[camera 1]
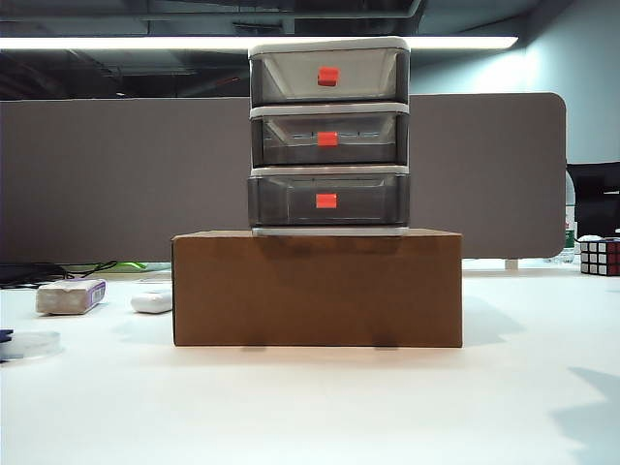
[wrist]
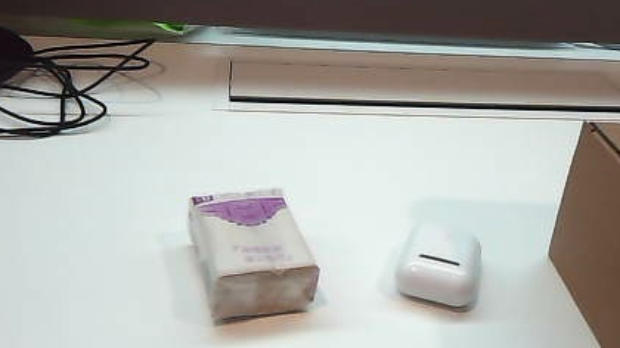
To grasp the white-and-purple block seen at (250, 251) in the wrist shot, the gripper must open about 0.05 metres.
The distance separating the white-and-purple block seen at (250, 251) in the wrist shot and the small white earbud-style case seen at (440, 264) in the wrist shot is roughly 0.10 metres.
